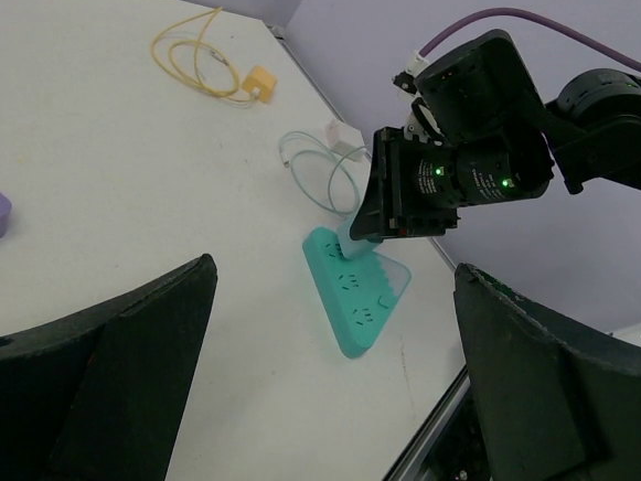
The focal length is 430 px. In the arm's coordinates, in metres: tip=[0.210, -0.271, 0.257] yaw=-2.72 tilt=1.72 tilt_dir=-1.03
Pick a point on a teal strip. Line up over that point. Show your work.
Teal strip: at (359, 305)
Going straight down, the gripper lands at: (110, 475)
Offset right in the picture ~ 0.170 m
Offset up in the picture ~ 0.199 m
Picture right, in the arm's axes = (cos(yaw), sin(yaw)) = (cos(-2.72), sin(-2.72)) = (-0.912, -0.409)
Picture up, in the arm's axes = (-sin(yaw), cos(yaw)) = (0.409, -0.912)
Move = offset right * picture right + offset up * picture up = 0.170 * (-0.912, -0.409) + 0.199 * (0.409, -0.912) = (-0.074, -0.251) m
Target = tip + move = (0.210, -0.271) + (-0.074, -0.251) = (0.136, -0.522) m
Distance to move = sqrt((-0.074)**2 + (-0.251)**2) = 0.262 m
Lined up before moving (within 0.02 m)? 0.262 >= 0.02, so no
